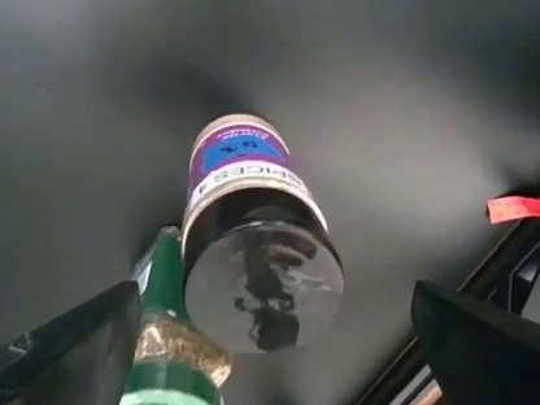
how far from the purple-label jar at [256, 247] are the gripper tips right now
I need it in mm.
around 17 mm
